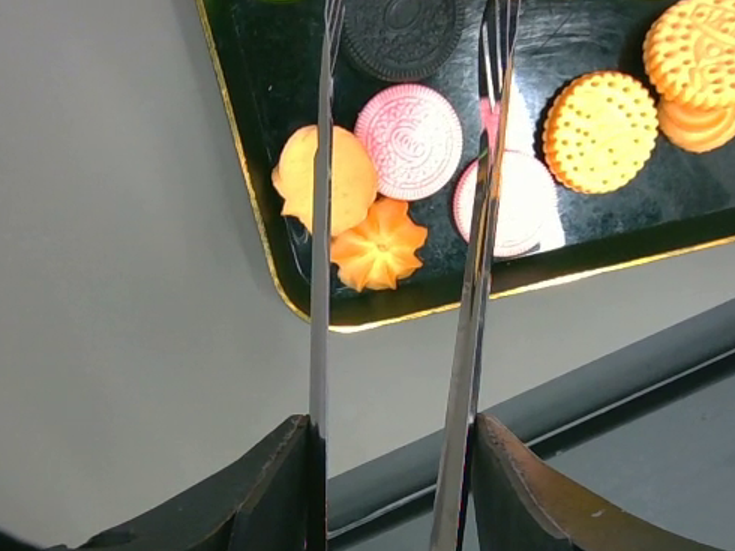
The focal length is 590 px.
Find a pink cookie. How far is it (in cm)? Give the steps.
Location: (407, 128)
Edges: (391, 87), (434, 193)
Size in pixels = sqrt((434 - 391)^2 + (193 - 87)^2) = 114 px
Real size ≈ 4.4 cm
Depth = focal length * real size / size in pixels = 590 * 4.4 / 114 = 22.8 cm
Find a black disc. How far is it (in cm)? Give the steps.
Location: (401, 36)
Edges: (344, 37), (458, 37)
Size in pixels = 458 - 344 = 114 px
Real size ≈ 4.5 cm
Depth = focal length * real size / size in pixels = 590 * 4.5 / 114 = 23.3 cm
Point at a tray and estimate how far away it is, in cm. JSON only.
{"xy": [731, 194], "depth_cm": 27.2}
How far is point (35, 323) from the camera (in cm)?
24.8
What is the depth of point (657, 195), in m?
0.266
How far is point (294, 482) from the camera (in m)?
0.122
